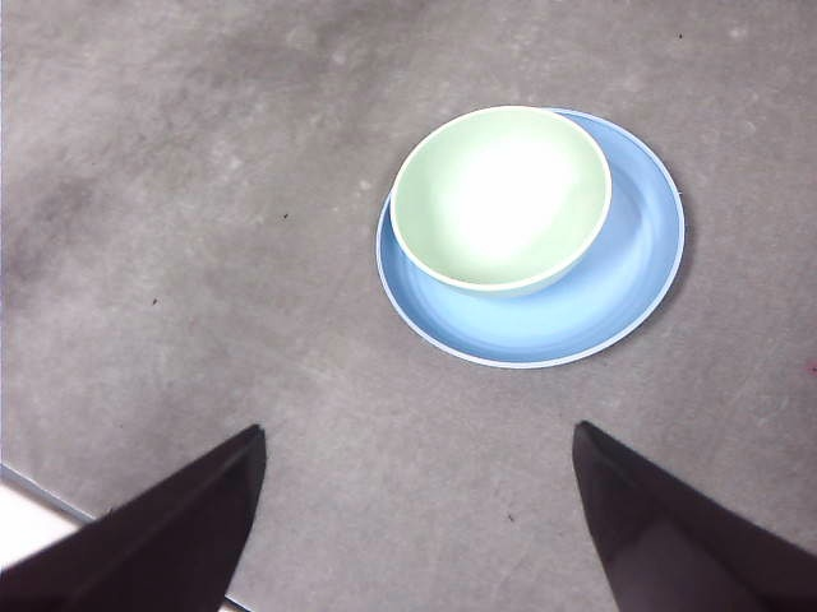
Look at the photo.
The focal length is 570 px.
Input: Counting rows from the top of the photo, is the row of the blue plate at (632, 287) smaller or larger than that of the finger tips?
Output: Smaller.
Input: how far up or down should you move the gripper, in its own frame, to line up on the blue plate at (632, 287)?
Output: Down 0.051 m.
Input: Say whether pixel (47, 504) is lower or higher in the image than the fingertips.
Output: Lower.
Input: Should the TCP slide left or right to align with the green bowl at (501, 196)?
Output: Right.
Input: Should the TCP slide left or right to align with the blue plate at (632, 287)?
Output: Right.
